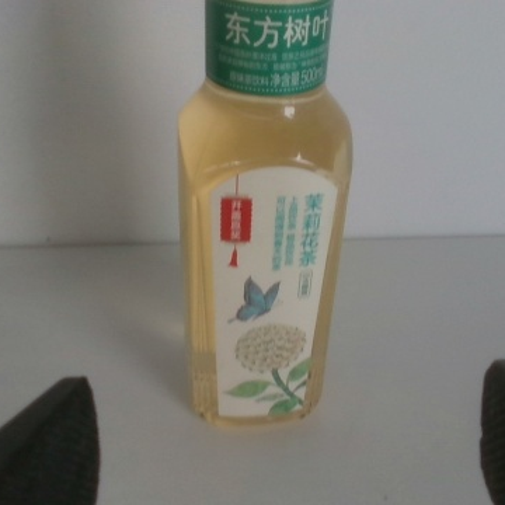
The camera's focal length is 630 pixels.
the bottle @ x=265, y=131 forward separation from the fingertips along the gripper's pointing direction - 11 cm
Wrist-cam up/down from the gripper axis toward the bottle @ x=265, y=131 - up
